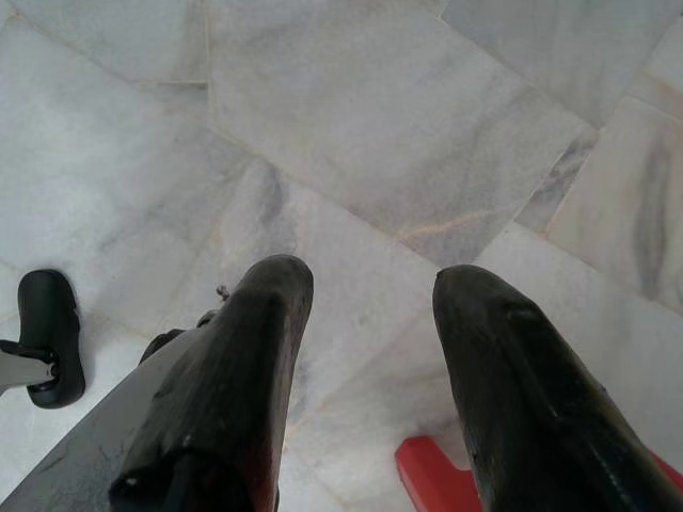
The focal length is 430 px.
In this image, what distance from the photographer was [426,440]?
25.78 inches

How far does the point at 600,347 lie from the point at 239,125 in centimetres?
66.1

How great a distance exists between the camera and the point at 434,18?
2.162 feet

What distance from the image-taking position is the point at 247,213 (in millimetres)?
637

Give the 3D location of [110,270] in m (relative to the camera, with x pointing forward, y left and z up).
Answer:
(0.620, 0.331, -0.028)

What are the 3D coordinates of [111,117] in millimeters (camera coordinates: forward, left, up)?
(615, 327, 189)

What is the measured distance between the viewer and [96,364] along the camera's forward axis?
0.621 metres

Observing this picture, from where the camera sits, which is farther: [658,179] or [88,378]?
[658,179]

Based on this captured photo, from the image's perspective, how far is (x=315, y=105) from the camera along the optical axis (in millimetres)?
644

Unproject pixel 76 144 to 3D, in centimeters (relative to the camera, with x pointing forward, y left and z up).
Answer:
(61.1, 37.5, 15.1)

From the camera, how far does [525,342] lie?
0.065 meters

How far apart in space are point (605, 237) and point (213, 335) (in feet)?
2.506

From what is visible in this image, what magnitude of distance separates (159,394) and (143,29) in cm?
69.3

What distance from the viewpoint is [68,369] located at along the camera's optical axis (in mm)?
589

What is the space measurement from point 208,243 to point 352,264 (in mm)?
213

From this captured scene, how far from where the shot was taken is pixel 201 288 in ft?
2.075

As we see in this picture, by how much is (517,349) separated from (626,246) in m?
0.764

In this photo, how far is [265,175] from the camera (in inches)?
25.14

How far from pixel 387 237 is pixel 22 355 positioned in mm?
495
